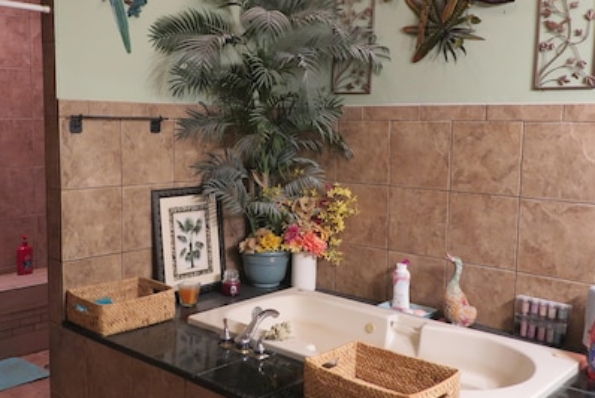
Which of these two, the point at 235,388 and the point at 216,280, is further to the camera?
the point at 216,280

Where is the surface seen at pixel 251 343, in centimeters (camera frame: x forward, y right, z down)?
(250, -18, 55)

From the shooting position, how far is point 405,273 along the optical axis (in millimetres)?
2990

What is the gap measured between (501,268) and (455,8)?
3.70 ft

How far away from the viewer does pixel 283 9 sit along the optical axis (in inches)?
128

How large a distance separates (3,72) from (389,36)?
2573 mm

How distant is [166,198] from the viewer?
10.2 feet

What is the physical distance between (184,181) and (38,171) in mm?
1656

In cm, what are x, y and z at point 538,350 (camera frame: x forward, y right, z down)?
(248, 88, 56)

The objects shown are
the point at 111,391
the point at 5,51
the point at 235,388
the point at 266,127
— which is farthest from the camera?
the point at 5,51

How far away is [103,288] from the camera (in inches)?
113

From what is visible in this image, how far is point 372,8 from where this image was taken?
3.15 m

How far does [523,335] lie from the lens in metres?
2.74

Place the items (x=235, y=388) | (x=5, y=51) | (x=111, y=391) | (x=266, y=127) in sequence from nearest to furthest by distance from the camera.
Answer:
(x=235, y=388) < (x=111, y=391) < (x=266, y=127) < (x=5, y=51)

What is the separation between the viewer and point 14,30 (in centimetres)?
418

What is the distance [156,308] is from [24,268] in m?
1.77

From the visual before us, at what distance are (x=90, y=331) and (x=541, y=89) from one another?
6.83ft

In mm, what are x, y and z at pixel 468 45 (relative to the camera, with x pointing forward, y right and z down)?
(2855, 724, -653)

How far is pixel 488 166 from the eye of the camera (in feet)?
9.31

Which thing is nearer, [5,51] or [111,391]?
[111,391]

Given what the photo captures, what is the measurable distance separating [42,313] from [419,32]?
2.76 metres

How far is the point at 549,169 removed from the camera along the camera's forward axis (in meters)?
2.69

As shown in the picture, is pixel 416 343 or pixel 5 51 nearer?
pixel 416 343
